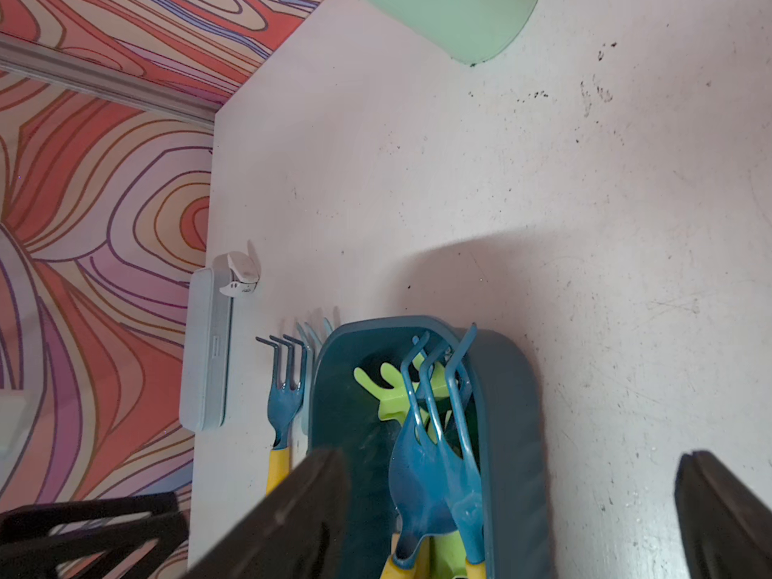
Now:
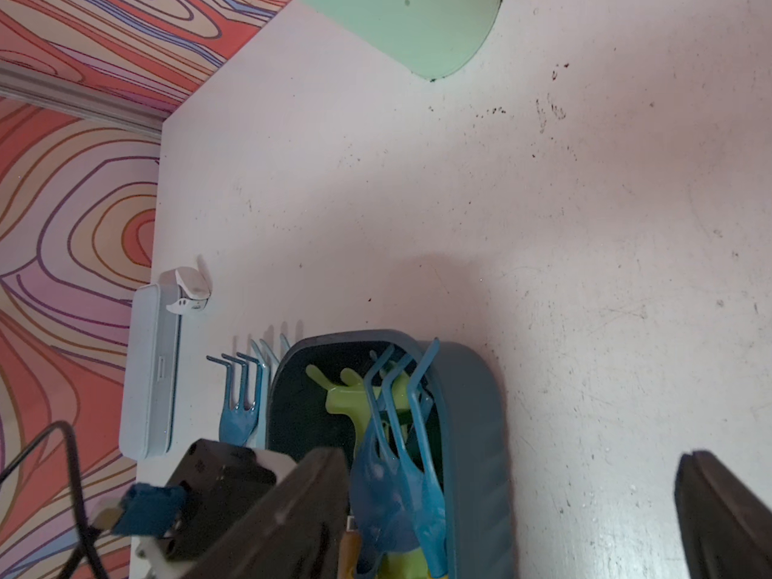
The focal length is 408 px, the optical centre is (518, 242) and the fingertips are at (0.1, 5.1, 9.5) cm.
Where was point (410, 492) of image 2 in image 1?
[448, 477]
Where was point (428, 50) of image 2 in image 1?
[469, 33]
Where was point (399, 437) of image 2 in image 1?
[437, 423]
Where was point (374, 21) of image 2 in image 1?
[416, 4]
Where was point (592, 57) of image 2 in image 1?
[642, 35]
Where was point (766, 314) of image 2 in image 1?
out of view
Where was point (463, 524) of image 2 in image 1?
[499, 512]
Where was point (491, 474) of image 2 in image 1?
[527, 464]
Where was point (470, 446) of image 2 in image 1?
[506, 435]
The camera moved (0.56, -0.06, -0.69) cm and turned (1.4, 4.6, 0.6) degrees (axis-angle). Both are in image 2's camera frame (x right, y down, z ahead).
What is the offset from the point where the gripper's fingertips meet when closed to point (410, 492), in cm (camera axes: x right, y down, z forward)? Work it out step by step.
In image 1: (448, 477)
Lens distortion: small
Without the rotation = (448, 477) rotated by (-1.4, -4.6, -0.6) degrees = (415, 496)
Parallax in x = 415 - 410 = 5 px, too small to triangulate
Depth by eye ≈ 22.7 cm
Right of the camera ≈ -6.0 cm
Down from the camera ≈ 12.9 cm
From the fingertips = (right, down, depth) - fingertips = (-6.0, 12.9, 22.7) - (0.1, 5.1, 9.5) = (-6.1, 7.8, 13.2) cm
Between the fingers? no
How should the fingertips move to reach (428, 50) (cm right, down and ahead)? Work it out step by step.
In image 1: (469, 33)
Lens distortion: small
Without the rotation = (469, 33) rotated by (-1.4, -4.6, -0.6) degrees = (434, 43)
Parallax in y = 43 - 50 = -7 px, too small to triangulate
Depth by eye ≈ 28.7 cm
Right of the camera ≈ -6.3 cm
Down from the camera ≈ -12.7 cm
From the fingertips = (right, down, depth) - fingertips = (-6.3, -12.7, 28.7) - (0.1, 5.1, 9.5) = (-6.4, -17.8, 19.2) cm
Between the fingers? no
